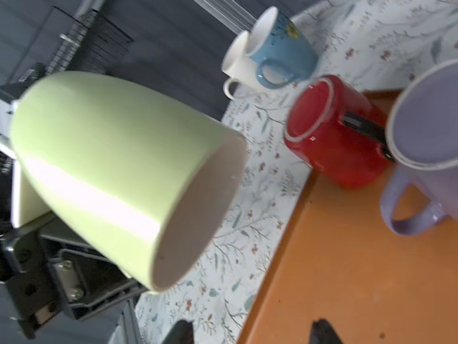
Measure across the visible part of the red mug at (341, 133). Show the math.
Actual size ≈ 8.2 cm
Edge pixels: (314, 169), (368, 99)
Apparent size = √((368 − 314)² + (169 − 99)²) = 88 px
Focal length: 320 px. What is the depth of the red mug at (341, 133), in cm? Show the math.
Depth = focal length × actual size ÷ apparent size = 320 × 8.2 ÷ 88 = 29.8 cm
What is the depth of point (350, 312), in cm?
28.0
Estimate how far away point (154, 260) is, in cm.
13.5
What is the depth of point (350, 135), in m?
0.29
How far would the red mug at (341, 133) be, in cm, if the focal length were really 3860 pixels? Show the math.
Depth = focal length × actual size ÷ apparent size = 3860 × 8.2 ÷ 88 = 359.7 cm
